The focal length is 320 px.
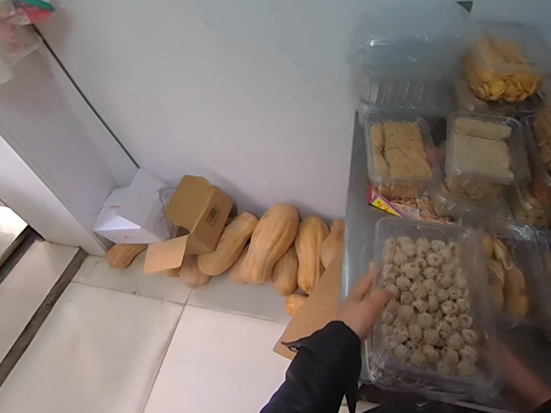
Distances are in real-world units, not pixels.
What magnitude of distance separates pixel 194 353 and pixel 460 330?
3.768 ft

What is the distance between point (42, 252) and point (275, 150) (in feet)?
4.074

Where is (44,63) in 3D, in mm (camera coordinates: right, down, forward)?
(-789, -489, 1092)

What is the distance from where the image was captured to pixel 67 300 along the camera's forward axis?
1.474m

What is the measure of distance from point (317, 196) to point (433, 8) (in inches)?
33.00

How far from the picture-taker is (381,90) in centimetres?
80.7

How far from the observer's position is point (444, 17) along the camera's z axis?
2.362 feet

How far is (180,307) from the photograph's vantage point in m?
1.455

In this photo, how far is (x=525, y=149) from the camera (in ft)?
2.181

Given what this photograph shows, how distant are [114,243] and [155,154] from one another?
491mm

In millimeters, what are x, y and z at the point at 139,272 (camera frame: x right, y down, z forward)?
(-650, 318, 1535)

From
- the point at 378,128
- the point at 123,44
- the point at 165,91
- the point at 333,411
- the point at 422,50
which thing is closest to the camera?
the point at 333,411

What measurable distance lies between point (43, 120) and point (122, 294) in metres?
0.805

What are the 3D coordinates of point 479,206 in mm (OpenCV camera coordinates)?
(433, 0, 680)

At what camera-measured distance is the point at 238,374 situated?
48.79 inches

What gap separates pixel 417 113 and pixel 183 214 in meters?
0.903

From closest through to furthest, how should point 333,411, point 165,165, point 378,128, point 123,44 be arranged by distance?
point 333,411 → point 378,128 → point 123,44 → point 165,165

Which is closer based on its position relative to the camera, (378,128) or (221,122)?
(378,128)

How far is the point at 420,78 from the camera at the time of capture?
77.3cm

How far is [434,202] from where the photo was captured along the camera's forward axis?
76.8 centimetres

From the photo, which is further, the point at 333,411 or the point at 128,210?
the point at 128,210

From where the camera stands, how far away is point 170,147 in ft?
4.494
